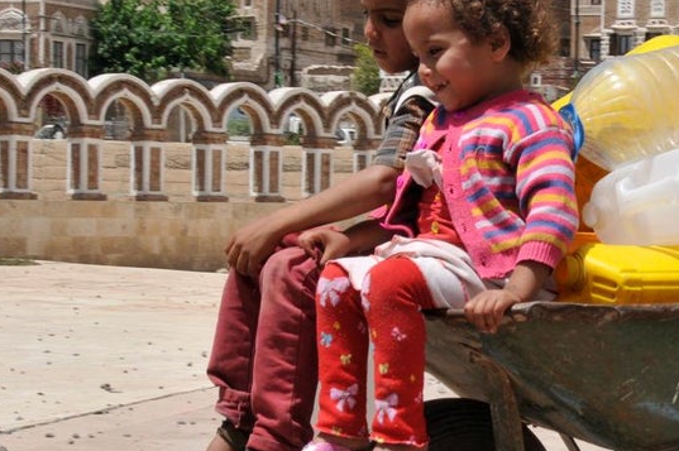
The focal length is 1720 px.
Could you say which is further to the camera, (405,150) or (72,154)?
(72,154)

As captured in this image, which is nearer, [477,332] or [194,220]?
[477,332]

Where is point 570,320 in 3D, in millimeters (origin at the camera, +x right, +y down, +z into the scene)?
(441, 181, 3262)

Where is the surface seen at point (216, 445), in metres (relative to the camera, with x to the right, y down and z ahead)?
(-0.28, 0.50, 3.97)

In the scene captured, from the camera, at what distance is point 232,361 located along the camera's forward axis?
12.9ft

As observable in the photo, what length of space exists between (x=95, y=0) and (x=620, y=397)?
69435mm

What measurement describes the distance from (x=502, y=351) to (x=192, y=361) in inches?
295

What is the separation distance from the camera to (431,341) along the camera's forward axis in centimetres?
361

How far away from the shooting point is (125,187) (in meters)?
23.0

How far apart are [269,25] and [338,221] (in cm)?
7727

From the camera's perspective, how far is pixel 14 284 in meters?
17.2

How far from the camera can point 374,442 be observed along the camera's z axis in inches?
135

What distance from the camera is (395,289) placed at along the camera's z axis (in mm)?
3331

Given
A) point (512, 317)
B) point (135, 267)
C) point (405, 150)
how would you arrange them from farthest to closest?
1. point (135, 267)
2. point (405, 150)
3. point (512, 317)

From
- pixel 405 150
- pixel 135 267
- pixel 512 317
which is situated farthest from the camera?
pixel 135 267

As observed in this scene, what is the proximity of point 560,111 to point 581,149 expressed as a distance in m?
0.09

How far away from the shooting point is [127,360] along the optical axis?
10.6 meters

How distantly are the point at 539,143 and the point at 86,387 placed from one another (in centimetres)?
605

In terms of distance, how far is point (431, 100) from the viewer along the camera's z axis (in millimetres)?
4037

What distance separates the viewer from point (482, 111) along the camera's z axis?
11.8 ft

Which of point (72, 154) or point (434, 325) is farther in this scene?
point (72, 154)

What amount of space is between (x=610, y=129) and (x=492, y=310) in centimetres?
66

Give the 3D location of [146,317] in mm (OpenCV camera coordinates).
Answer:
(-1543, 742, 13988)
